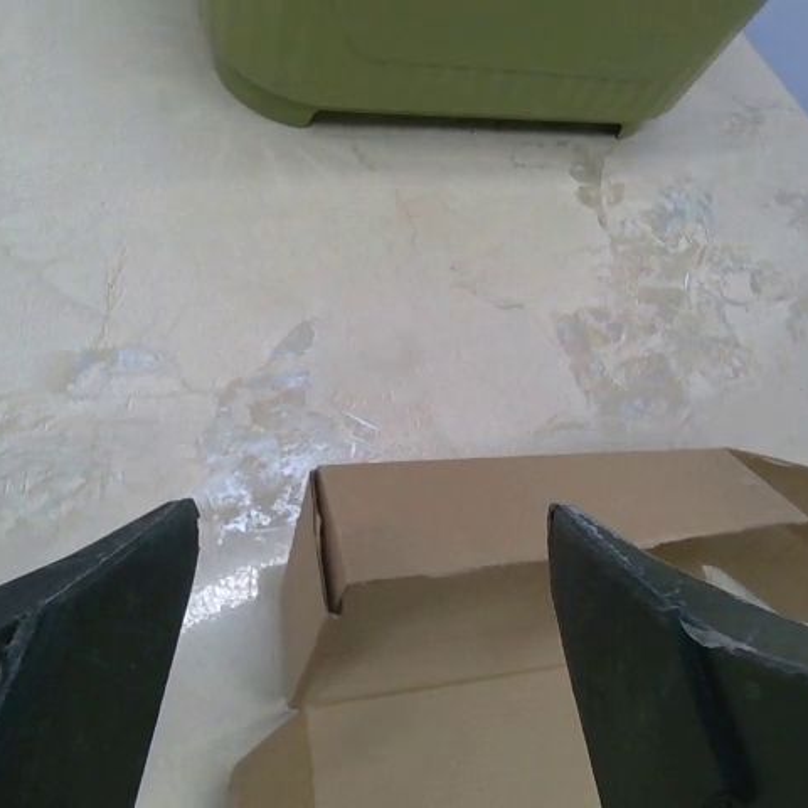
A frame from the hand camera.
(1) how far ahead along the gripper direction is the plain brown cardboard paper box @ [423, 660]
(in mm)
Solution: The plain brown cardboard paper box @ [423, 660]: 17 mm.
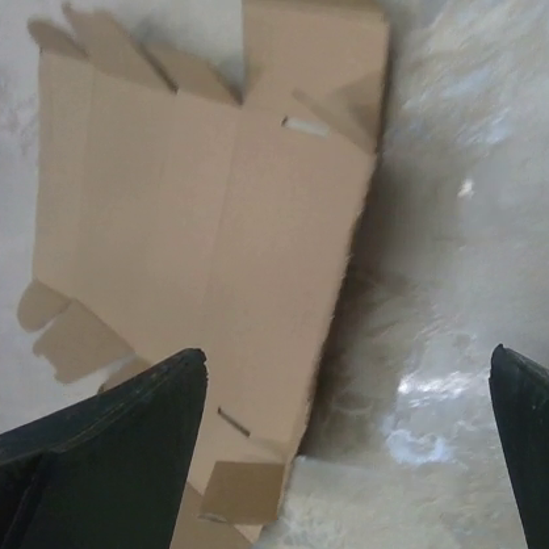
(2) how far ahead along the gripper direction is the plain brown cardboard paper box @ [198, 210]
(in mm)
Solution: The plain brown cardboard paper box @ [198, 210]: 157 mm.
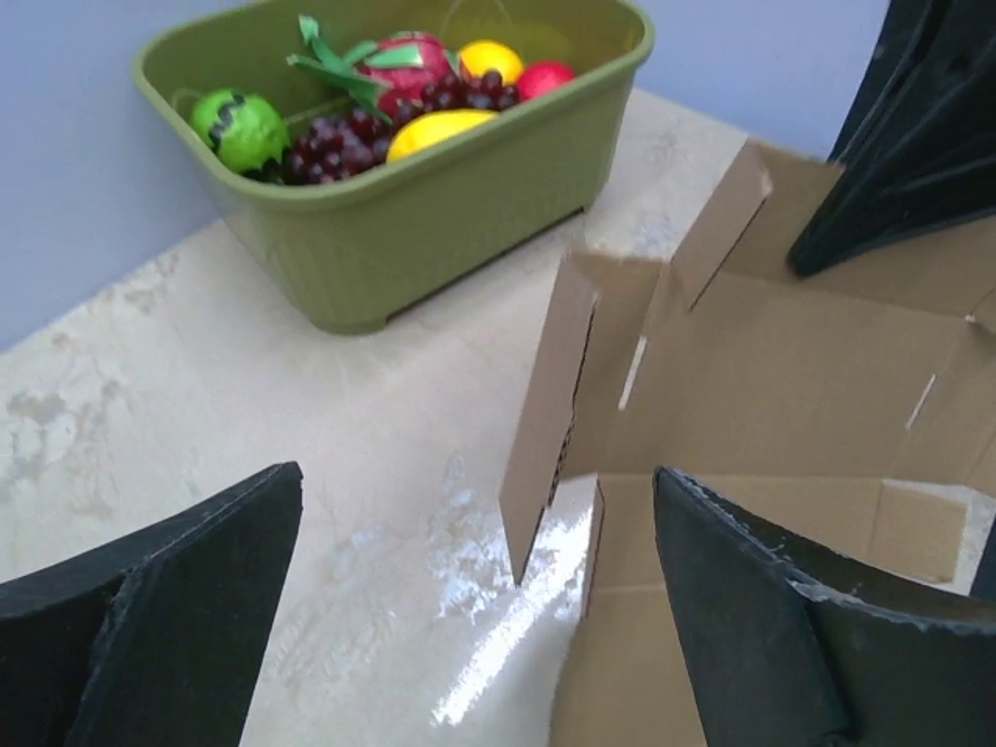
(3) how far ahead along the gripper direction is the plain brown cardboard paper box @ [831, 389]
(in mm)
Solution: The plain brown cardboard paper box @ [831, 389]: 97 mm.
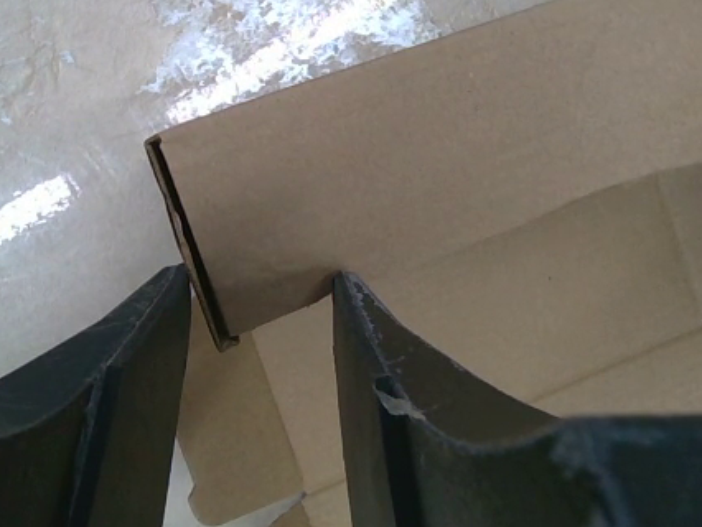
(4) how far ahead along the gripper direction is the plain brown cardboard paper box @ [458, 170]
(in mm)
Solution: The plain brown cardboard paper box @ [458, 170]: 18 mm.
